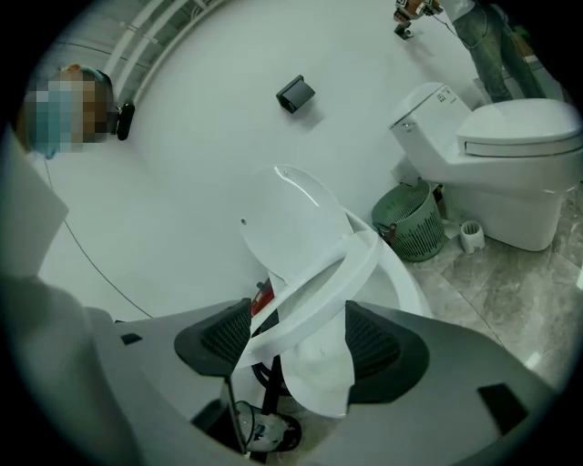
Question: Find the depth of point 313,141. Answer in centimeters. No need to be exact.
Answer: ~68 cm

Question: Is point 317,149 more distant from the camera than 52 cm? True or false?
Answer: True

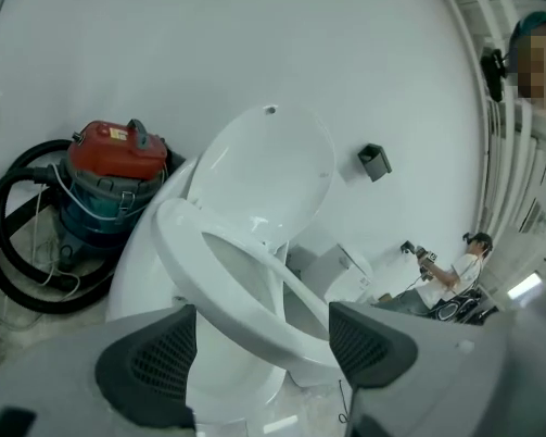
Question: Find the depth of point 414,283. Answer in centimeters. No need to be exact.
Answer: ~208 cm

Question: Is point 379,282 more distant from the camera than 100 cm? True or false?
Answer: True

